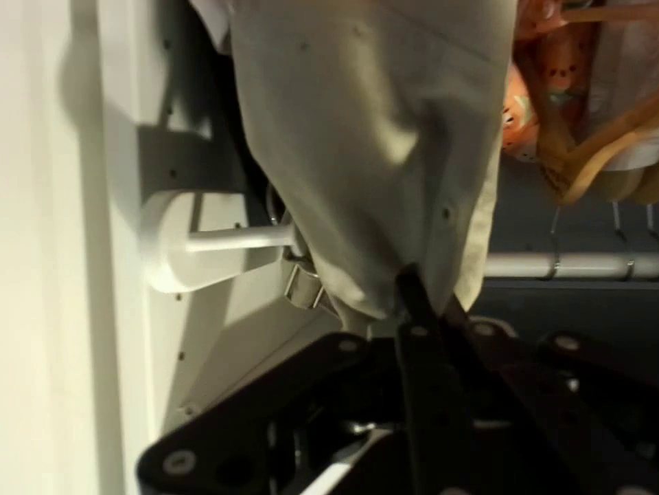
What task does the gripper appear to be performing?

The gripper appears to be handling a pale fabric item at a white wall hook, either hanging it or removing it.

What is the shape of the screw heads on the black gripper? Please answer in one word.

Round

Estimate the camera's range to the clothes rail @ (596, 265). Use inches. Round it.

19 in

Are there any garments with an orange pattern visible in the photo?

Yes, orange patterned fabric is visible in the upper right corner.

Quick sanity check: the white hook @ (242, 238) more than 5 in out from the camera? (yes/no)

yes

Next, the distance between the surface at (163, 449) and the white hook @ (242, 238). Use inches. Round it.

6 in

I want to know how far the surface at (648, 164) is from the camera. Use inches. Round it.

16 in

